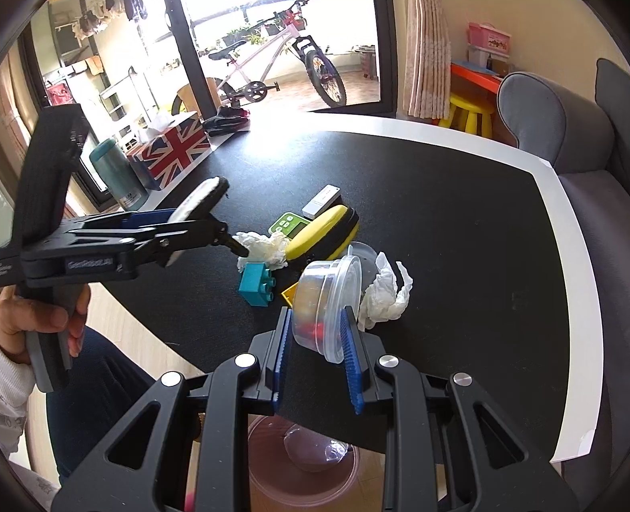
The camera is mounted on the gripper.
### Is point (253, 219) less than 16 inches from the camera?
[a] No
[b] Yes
[b]

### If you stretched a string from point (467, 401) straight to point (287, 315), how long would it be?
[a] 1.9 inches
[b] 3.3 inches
[b]

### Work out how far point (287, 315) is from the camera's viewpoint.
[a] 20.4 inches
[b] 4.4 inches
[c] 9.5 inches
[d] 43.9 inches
[b]

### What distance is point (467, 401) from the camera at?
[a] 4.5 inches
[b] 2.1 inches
[b]

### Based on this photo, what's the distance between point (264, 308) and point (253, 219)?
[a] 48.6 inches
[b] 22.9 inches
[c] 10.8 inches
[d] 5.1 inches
[d]

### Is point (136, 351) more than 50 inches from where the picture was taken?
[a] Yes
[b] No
[b]

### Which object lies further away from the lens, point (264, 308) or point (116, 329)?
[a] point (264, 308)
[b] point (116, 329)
[b]

